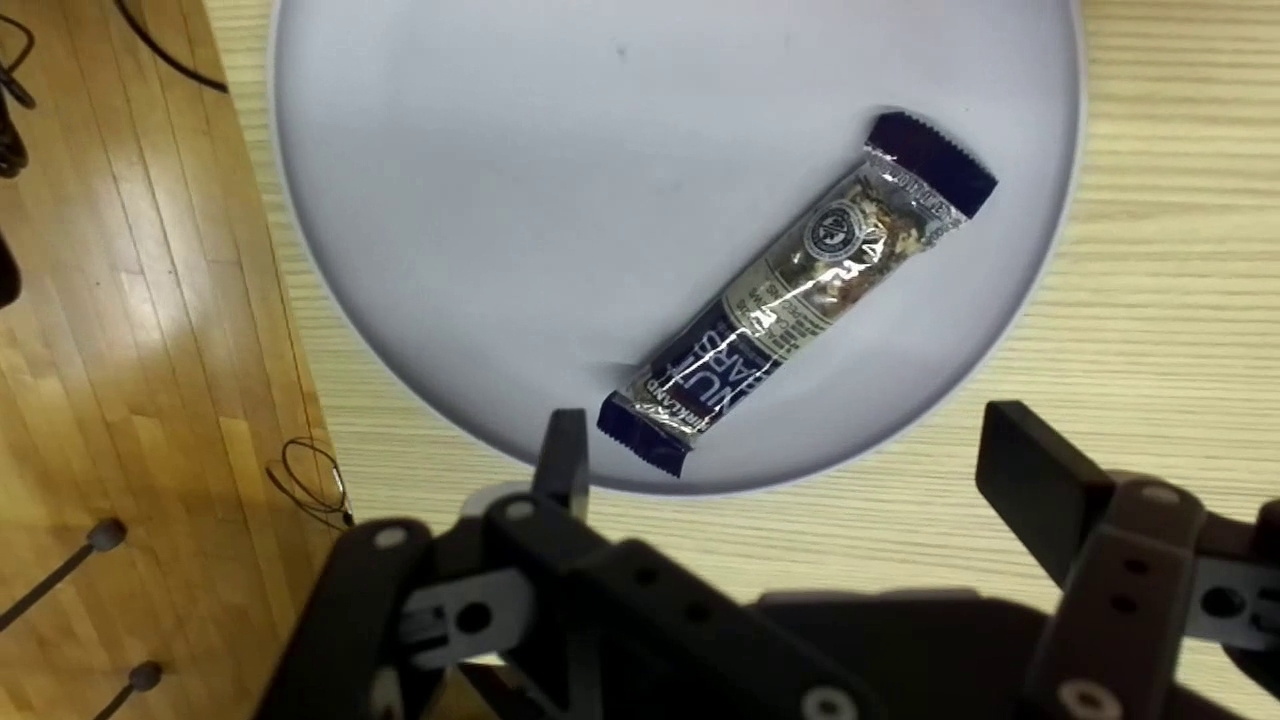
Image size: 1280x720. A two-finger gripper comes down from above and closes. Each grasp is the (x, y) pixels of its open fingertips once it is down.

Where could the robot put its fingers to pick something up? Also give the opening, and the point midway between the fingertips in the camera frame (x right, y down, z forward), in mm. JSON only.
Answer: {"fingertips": [[706, 267], [818, 362]], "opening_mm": 56, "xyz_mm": [43, -13, 267]}

